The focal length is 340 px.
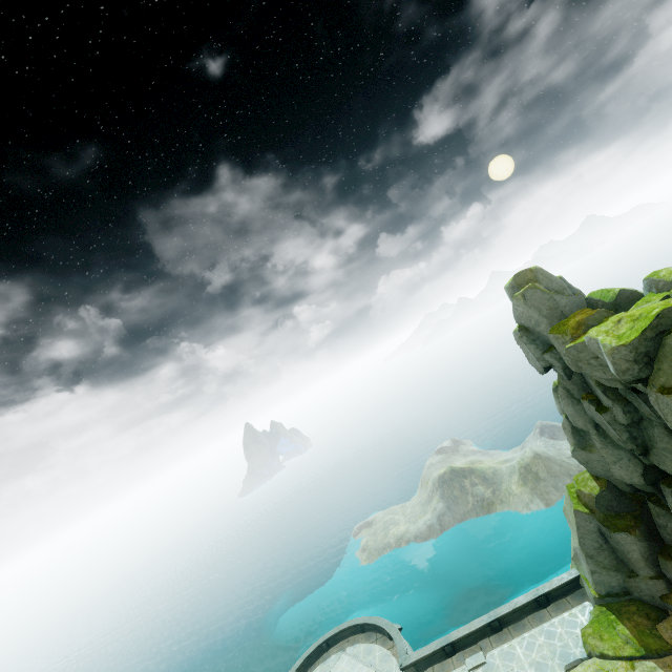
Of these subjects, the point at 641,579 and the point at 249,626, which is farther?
the point at 249,626

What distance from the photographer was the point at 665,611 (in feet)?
62.3

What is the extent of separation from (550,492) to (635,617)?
34855mm

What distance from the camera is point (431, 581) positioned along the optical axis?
51.9m

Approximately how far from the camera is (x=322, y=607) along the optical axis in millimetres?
59094

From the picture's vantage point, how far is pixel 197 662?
250 ft

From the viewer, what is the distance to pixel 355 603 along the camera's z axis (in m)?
54.9

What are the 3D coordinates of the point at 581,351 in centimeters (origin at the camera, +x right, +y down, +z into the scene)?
(1139, 71, 1561)

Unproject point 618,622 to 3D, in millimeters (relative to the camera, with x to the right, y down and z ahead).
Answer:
(16094, 16273, 19109)

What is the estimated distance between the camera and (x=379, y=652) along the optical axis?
27297 mm

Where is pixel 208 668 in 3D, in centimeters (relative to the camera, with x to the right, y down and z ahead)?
(-2525, 6577, 6650)

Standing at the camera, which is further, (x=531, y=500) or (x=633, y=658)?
(x=531, y=500)

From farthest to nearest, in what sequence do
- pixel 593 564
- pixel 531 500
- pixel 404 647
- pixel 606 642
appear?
1. pixel 531 500
2. pixel 404 647
3. pixel 593 564
4. pixel 606 642

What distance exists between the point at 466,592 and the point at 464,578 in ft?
5.81

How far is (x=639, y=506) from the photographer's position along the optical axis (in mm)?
20734

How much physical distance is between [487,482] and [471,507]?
5.04m

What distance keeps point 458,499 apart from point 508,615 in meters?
36.9

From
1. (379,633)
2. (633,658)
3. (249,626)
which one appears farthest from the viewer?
(249,626)

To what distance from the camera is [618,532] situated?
65.8 ft

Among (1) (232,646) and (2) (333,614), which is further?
(1) (232,646)

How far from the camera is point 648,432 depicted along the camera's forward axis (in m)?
16.7

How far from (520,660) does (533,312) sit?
2169cm

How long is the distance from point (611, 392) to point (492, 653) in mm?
19267
